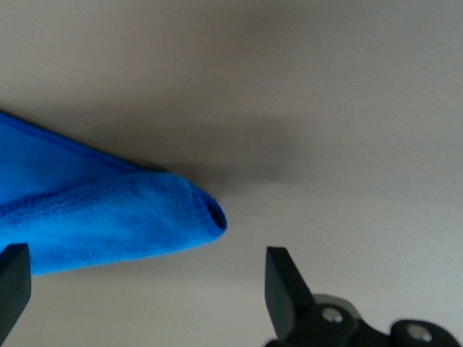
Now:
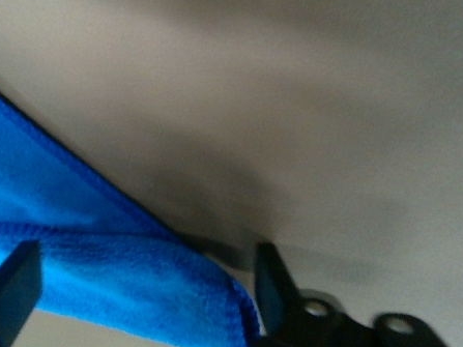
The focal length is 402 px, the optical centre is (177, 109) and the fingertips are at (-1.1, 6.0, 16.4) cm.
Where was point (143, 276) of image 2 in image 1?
[128, 202]
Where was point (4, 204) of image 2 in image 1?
[3, 187]
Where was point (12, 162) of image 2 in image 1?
[1, 150]
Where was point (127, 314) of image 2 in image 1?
[125, 242]
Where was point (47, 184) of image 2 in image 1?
[33, 159]
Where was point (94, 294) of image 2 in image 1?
[95, 237]
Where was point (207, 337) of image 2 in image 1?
[187, 229]
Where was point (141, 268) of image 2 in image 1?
[124, 196]
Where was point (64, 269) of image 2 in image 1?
[66, 220]
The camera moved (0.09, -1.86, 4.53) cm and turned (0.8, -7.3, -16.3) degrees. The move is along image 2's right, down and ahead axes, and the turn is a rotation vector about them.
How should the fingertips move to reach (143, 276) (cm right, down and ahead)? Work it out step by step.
Match in image 1: (128, 202)
Lens distortion: small
Corrected for the turn = (128, 202) rotated by (-0.8, 7.3, 16.3) degrees = (154, 197)
Shift in y = 197 - 276 = -79 px
Pixels from centre = 197 - 109 = 88 px
Depth = (focal length · move down - pixels from centre · move ahead) / shift = (402 · (-1.86) - 88 · 4.53) / (-79) = (-747.72 - 398.64) / (-79) = -1146.36 / (-79) = 14.5 cm
Right of the camera = (x - centre x) · depth / focal length = (143 - 177) · 14.5 / 402 = -1.2 cm
Down from the camera = (y - centre y) · depth / focal length = (276 - 109) · 14.5 / 402 = 6.0 cm
Offset = (right, down, depth) - fingertips = (-1.2, 6.0, 14.5) - (-1.1, 6.0, 16.4) = (-0.1, 0.0, -1.9) cm
Between the fingers? yes
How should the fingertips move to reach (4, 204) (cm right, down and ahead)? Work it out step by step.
Match in image 1: (3, 187)
Lens distortion: small
Corrected for the turn = (3, 187) rotated by (-0.8, 7.3, 16.3) degrees = (45, 146)
Shift in y = 146 - 204 = -58 px
Pixels from centre = 146 - 109 = 37 px
Depth = (focal length · move down - pixels from centre · move ahead) / shift = (402 · (-1.86) - 37 · 4.53) / (-58) = (-747.72 - 167.61) / (-58) = -915.33 / (-58) = 15.8 cm
Right of the camera = (x - centre x) · depth / focal length = (4 - 177) · 15.8 / 402 = -6.8 cm
Down from the camera = (y - centre y) · depth / focal length = (204 - 109) · 15.8 / 402 = 3.7 cm
Offset = (right, down, depth) - fingertips = (-6.8, 3.7, 15.8) - (-1.1, 6.0, 16.4) = (-5.7, -2.3, -0.6) cm
Between the fingers? no
